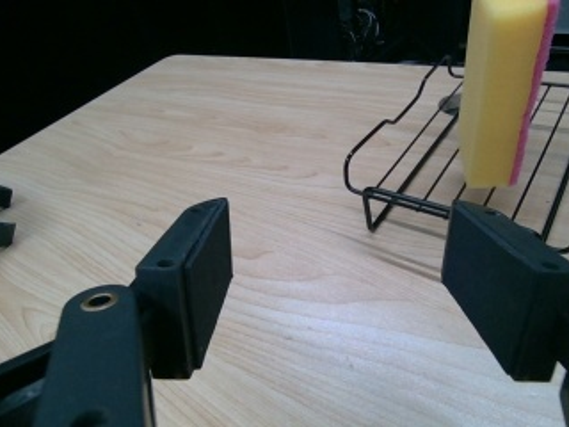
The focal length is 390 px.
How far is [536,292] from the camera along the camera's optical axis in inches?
2.65

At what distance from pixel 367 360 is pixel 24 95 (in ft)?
4.252

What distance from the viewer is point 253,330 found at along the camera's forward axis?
0.817 feet

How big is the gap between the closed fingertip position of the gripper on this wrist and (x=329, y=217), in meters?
0.198

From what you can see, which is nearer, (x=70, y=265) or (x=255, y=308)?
(x=255, y=308)

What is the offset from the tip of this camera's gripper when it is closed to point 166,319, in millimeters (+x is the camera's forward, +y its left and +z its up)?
(-39, 37, -13)

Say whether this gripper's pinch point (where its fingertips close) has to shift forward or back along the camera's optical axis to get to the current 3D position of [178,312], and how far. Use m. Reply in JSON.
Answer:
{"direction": "back", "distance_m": 0.040}

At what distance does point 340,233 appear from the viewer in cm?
29.2

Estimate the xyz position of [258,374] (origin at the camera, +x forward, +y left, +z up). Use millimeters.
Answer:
(226, 15, -94)

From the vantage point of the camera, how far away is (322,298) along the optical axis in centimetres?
25.4

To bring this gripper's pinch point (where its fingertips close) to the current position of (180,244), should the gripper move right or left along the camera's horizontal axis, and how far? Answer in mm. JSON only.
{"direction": "left", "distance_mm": 36}

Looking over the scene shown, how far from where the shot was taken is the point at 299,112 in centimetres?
44.9

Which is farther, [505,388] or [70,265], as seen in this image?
[70,265]

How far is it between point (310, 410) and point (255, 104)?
38.2 cm

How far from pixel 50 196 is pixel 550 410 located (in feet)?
1.580

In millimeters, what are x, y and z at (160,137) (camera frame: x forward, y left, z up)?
(484, 151, 93)

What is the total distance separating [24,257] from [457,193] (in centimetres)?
38.7

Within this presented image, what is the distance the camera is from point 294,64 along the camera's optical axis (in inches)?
22.13

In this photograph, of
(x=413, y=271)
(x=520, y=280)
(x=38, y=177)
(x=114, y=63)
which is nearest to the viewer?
(x=520, y=280)

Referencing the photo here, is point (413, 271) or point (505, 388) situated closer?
point (505, 388)

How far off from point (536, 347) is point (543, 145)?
307 millimetres

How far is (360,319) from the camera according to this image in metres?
0.235

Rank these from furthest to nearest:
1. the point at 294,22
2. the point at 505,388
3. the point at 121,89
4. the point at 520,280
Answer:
the point at 294,22, the point at 121,89, the point at 505,388, the point at 520,280

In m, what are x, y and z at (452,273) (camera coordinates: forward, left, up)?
(0.097, -0.043, -0.015)

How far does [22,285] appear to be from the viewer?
34.0 centimetres

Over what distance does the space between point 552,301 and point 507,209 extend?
9.32 inches

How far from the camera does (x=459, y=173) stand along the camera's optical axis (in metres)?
0.312
